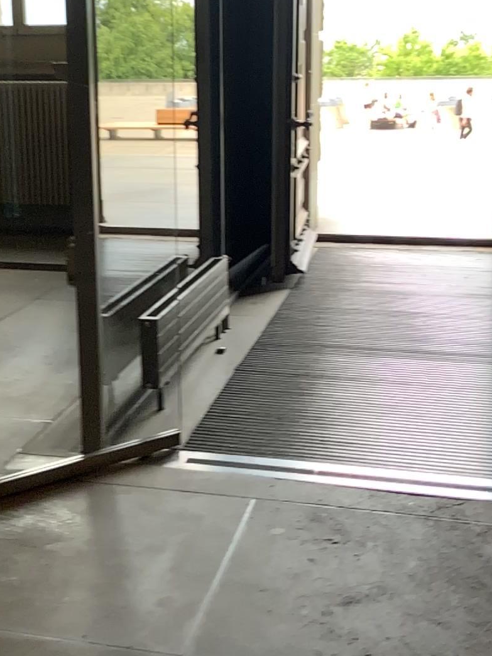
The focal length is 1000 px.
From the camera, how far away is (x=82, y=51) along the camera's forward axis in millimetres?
3152

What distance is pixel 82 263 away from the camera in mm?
3360

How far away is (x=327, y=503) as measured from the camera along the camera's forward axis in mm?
3189

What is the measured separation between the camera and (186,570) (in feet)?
9.15

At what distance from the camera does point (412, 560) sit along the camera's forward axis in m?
2.86

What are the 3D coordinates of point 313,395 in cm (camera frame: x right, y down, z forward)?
(27, 27, 412)

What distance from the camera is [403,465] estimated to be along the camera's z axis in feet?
11.3

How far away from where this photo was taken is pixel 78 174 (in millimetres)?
3291

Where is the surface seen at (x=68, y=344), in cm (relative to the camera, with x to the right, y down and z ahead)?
(-83, 7, 469)

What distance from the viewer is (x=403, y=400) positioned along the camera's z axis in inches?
160

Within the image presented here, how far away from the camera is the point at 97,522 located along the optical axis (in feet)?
10.1
